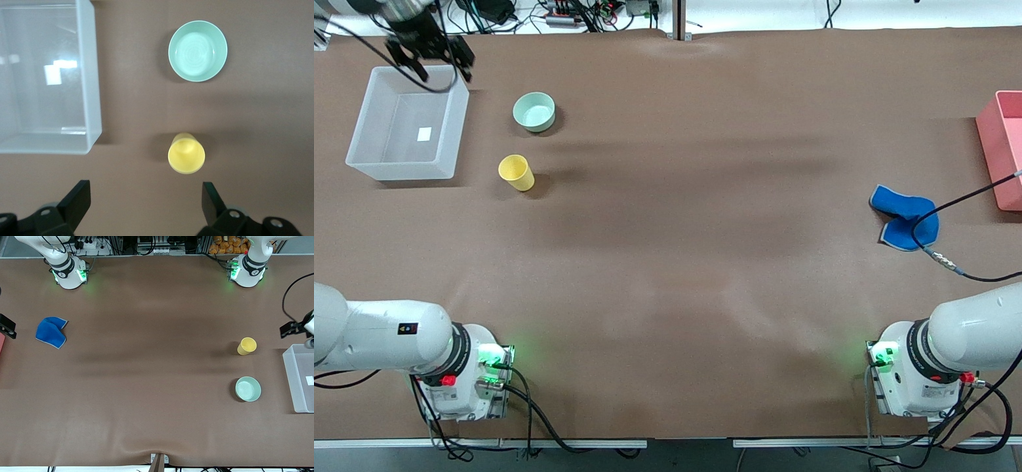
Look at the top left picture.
Should the hand be moved left or right to match up with the cup at (x=186, y=155)? right
distance from fingertips to the bowl at (x=198, y=51)? It's 35.1 cm.
What advance is still needed to bring the fingertips level with the cup at (x=186, y=155)? The cup at (x=186, y=155): 29.5 cm.
